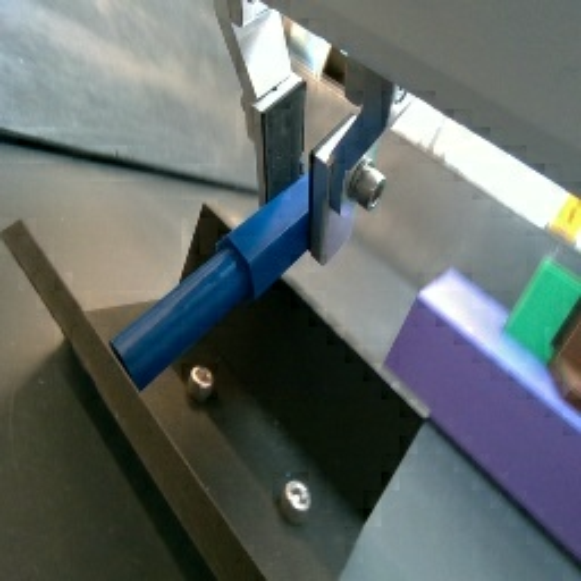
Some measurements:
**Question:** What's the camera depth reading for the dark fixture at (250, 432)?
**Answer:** 141 mm

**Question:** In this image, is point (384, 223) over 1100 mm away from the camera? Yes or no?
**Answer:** no

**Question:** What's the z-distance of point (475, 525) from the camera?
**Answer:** 186 mm

